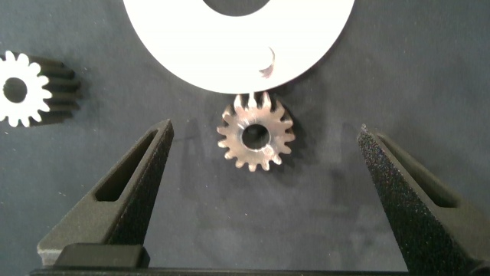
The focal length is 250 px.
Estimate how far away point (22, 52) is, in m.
0.158
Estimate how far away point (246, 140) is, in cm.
15.3
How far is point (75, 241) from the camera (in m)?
0.064
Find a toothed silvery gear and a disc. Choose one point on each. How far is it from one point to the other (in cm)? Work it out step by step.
Toothed silvery gear: at (40, 87), depth ≈ 13.6 cm
Disc: at (235, 54), depth ≈ 14.4 cm
Gap across the image ≈ 11.0 cm
Depth gap = 14.4 - 13.6 = 0.8 cm
Total distance = sqrt(gap across the image^2 + depth gap^2) = sqrt(11.0^2 + 0.8^2) = 11.0 cm
